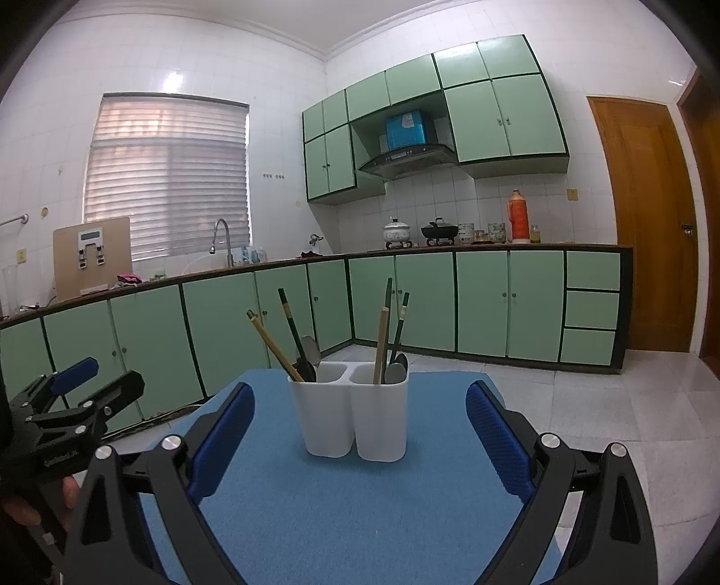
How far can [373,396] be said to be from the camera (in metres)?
0.311

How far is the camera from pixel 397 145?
2.063m

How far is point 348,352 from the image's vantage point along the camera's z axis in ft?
7.537

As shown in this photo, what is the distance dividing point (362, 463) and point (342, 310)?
2026 mm

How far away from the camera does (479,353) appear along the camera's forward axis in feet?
5.780

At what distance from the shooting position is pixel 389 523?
8.89 inches

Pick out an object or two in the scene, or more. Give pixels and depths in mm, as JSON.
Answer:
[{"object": "white two-compartment utensil holder", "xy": [349, 414], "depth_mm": 335}, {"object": "blue mat", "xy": [360, 504], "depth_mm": 257}, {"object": "metal spoon", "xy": [311, 349], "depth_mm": 381}]

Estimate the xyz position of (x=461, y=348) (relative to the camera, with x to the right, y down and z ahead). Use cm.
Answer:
(71.6, 29.8, 184.3)

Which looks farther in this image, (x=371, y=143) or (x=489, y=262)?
(x=371, y=143)

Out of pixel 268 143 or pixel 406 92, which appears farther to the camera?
pixel 268 143

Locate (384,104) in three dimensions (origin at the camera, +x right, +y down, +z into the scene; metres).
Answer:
(0.209, -1.703, 1.866)

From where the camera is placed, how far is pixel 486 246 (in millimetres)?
1590

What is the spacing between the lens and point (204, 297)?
4.626 ft

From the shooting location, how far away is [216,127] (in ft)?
5.891

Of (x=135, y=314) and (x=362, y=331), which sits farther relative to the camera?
(x=362, y=331)

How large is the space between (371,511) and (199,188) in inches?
91.65

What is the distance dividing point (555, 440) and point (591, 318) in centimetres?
175.1

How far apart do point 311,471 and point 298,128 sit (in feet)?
10.192
